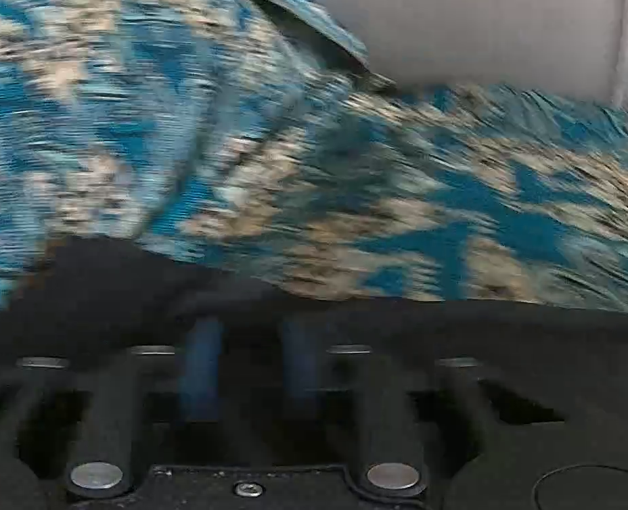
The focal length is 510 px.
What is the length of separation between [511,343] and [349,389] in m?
0.075

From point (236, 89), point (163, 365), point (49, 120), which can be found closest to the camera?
point (163, 365)

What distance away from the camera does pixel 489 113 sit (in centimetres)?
36.6

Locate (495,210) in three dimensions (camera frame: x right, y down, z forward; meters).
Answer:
(0.092, -0.021, 0.243)

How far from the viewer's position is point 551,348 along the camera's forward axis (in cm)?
14.0

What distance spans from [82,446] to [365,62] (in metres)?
0.375

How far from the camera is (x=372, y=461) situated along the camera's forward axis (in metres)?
0.067

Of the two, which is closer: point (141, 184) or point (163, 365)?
point (163, 365)

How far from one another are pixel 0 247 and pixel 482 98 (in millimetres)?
349

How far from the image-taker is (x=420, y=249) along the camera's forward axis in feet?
0.728

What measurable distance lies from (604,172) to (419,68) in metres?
0.183

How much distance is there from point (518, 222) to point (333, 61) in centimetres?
22.6

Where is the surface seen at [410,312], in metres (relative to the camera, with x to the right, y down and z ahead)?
(0.030, 0.018, 0.154)

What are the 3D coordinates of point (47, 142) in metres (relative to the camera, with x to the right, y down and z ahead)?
(-0.114, -0.047, 0.192)

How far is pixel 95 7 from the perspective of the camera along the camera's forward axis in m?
0.241

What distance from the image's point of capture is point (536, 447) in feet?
0.225

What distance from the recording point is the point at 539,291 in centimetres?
19.5

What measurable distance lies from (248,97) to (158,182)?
102 mm

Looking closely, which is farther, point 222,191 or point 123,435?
point 222,191

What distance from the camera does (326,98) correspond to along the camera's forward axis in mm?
364

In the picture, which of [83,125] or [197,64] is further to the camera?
[197,64]

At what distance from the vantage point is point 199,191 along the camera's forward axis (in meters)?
0.256

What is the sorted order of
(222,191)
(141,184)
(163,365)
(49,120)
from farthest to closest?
(222,191) > (141,184) > (49,120) > (163,365)
